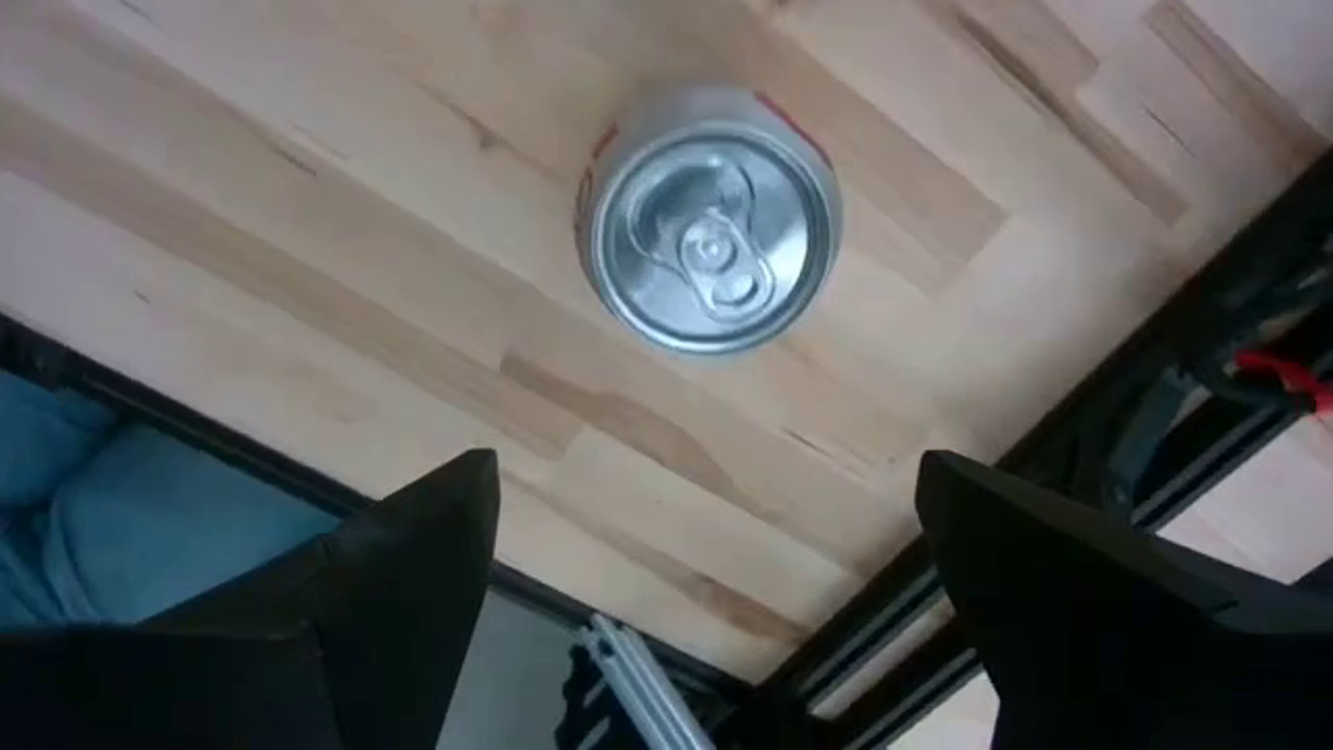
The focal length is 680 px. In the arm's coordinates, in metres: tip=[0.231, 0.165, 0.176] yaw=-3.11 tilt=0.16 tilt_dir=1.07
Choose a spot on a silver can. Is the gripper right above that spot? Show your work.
Silver can: pixel (709, 219)
Where the gripper would land: (727, 330)
Error right in the picture: about -0.005 m
Error up in the picture: about 0.026 m
Picture right, in the arm's axes = (cos(yaw), sin(yaw)) = (cos(-3.11), sin(-3.11)) = (-1.000, -0.032)
Picture up, in the arm's axes = (-sin(yaw), cos(yaw)) = (0.032, -1.000)
Move = error right * picture right + error up * picture up = -0.005 * (-1.000, -0.032) + 0.026 * (0.032, -1.000) = (0.006, -0.026) m
New position = tip + move = (0.231, 0.165) + (0.006, -0.026) = (0.237, 0.139) m
Distance to move = sqrt(0.006^2 + (-0.026)^2) = 0.027 m
Lined up (within 0.02 m)? 0.027 >= 0.02, so no
